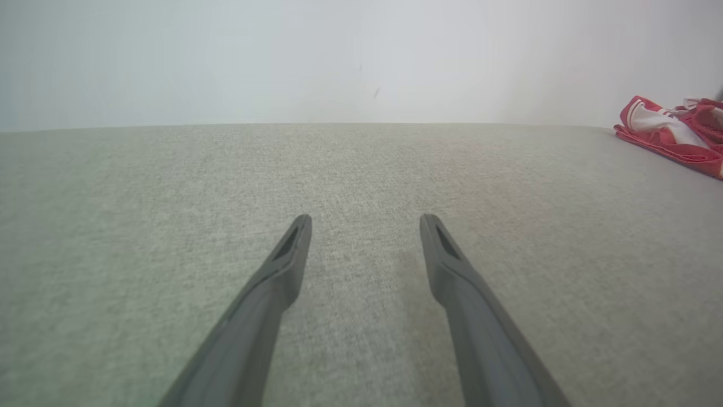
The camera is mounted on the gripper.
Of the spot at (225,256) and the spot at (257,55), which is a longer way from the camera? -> the spot at (257,55)
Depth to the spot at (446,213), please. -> 152 millimetres
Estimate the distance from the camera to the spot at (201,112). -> 384 millimetres
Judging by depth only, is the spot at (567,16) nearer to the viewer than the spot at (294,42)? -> no
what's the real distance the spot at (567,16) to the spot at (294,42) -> 518 millimetres
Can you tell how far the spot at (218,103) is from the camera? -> 385 millimetres
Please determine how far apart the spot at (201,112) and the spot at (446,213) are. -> 390 millimetres
